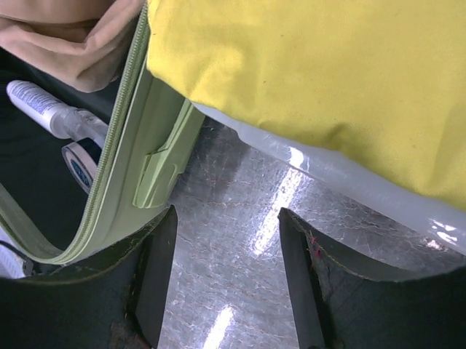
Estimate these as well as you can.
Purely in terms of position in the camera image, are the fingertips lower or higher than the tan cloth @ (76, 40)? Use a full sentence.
The fingertips are lower in the camera image.
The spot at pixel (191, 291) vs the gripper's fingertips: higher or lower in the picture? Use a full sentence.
In the picture, the spot at pixel (191, 291) appears lower than the gripper's fingertips.
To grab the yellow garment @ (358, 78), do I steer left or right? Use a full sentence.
To grasp the yellow garment, the jaws have to slide right.
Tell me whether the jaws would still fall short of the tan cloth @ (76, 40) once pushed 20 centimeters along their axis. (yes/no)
no
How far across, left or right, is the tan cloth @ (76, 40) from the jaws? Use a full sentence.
To line the gripper up with the tan cloth @ (76, 40), it needs to move 8.8 centimeters to the left.
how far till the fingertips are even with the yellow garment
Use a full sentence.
In the pointing direction, the distance still to close between the jaws and the yellow garment is 1.9 centimeters.
